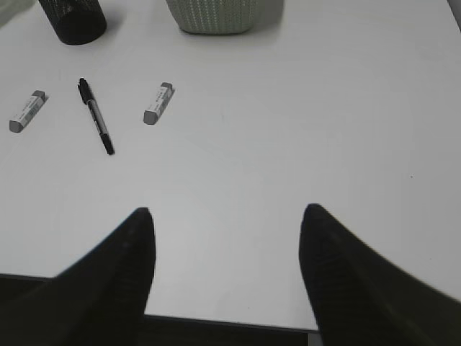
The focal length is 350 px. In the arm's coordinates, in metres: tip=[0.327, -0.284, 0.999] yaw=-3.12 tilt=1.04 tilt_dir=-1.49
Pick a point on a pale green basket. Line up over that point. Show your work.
Pale green basket: at (212, 17)
Going straight down, the gripper lands at: (252, 340)
Error right in the image ≈ -0.034 m
Error up in the image ≈ 0.397 m
Image right, in the arm's axes = (cos(yaw), sin(yaw)) = (cos(-3.12), sin(-3.12)) = (-1.000, -0.022)
Image up, in the arm's axes = (-sin(yaw), cos(yaw)) = (0.022, -1.000)
Move = error right × image right + error up × image up = -0.034 × (-1.000, -0.022) + 0.397 × (0.022, -1.000) = (0.043, -0.396) m
New position = tip + move = (0.327, -0.284) + (0.043, -0.396) = (0.370, -0.680) m
Length of the move = √(0.043² + (-0.396)²) = 0.398 m
Lined up already (within 0.02 m)? 0.398 ≥ 0.02, so no
